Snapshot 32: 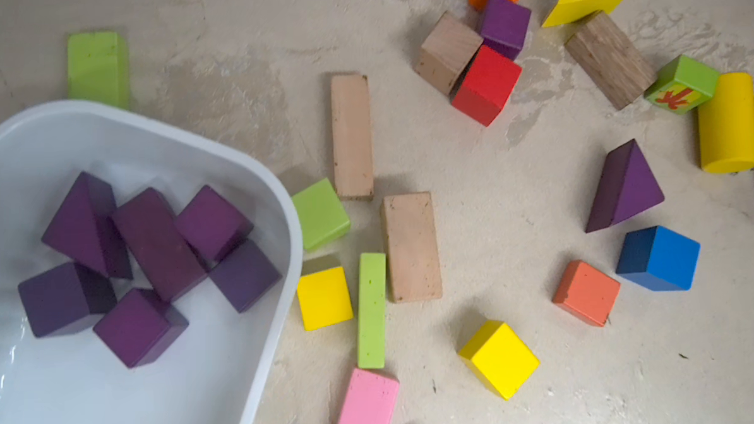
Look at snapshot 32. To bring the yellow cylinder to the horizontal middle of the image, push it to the left.
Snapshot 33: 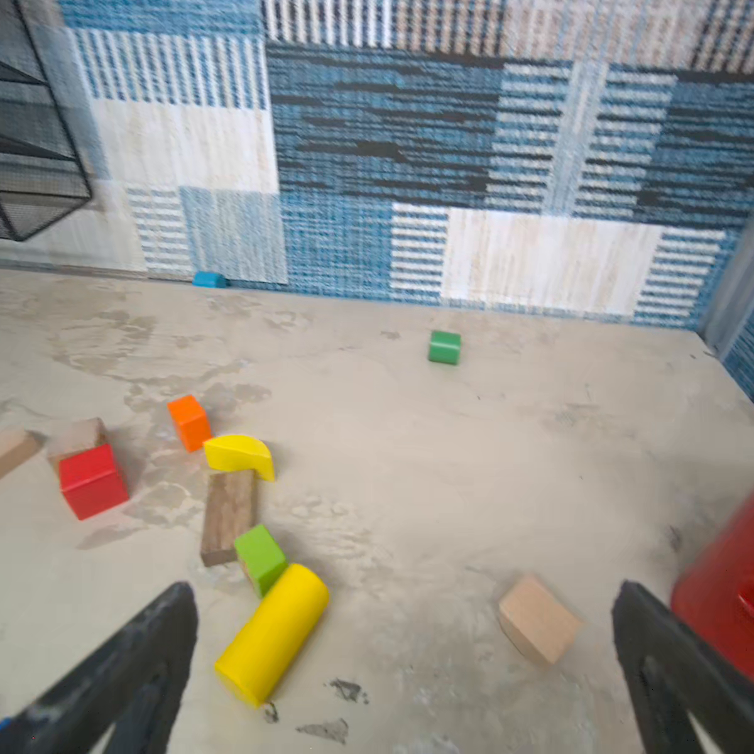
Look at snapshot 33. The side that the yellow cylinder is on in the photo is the left.
